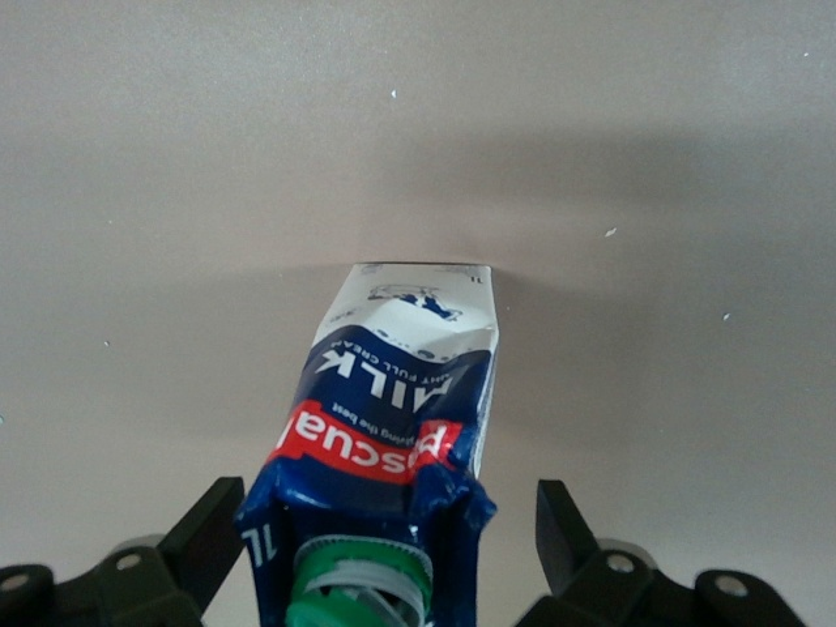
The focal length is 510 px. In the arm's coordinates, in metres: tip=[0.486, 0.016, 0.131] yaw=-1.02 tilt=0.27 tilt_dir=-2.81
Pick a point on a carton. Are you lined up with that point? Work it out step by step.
Carton: at (393, 406)
Spot straight below the gripper: (417, 343)
Gap right in the image: about 0.004 m
Gap up in the image: about 0.042 m (as if seen from straight overhead; perspective puts the point's pixel below the landing spot)
Image right, in the arm's axes = (cos(yaw), sin(yaw)) = (cos(-1.02), sin(-1.02)) = (0.523, -0.852)
Image up, in the arm's axes = (-sin(yaw), cos(yaw)) = (0.852, 0.523)
Move = gap right * image right + gap up * image up = 0.004 * (0.523, -0.852) + 0.042 * (0.852, 0.523) = (0.038, 0.019) m
Goal = tip + move = (0.486, 0.016) + (0.038, 0.019) = (0.524, 0.035) m
Distance to move = sqrt(0.038^2 + 0.019^2) = 0.042 m
Lined up (within 0.02 m)? 0.042 >= 0.02, so no
